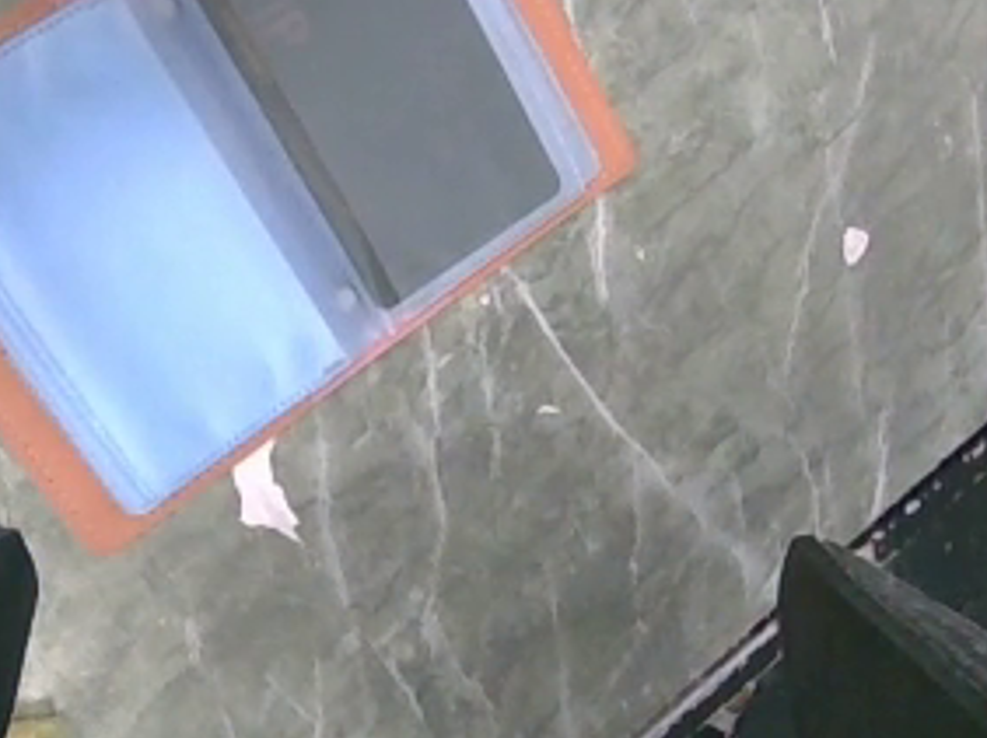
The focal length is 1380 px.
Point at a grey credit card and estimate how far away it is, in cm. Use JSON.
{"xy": [337, 5], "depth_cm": 29.6}
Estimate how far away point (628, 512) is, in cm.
35.5
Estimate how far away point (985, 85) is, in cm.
38.9
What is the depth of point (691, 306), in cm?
35.5
